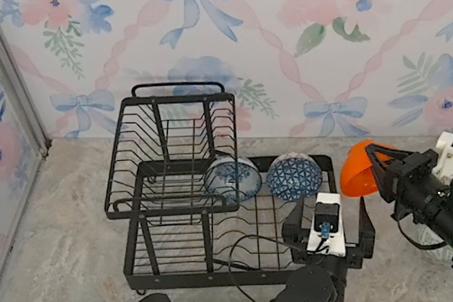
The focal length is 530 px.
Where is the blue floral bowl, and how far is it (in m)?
(231, 180), 1.115 m
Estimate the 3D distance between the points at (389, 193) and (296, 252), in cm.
15.4
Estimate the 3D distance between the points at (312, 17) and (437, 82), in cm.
31.6
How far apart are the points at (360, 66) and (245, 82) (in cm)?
24.6
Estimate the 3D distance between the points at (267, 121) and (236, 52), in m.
0.192
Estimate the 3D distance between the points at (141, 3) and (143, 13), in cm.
1.9
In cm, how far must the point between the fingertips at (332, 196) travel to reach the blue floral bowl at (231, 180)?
36.8
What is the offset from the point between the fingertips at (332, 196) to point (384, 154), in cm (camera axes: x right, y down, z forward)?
7.0, -6.1, -3.2
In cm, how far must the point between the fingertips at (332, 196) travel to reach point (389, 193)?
10.2
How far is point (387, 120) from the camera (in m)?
1.217
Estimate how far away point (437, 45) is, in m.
1.064
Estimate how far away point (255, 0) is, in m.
0.996
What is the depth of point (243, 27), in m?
1.038
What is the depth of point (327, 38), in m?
1.058
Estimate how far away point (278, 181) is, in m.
1.115
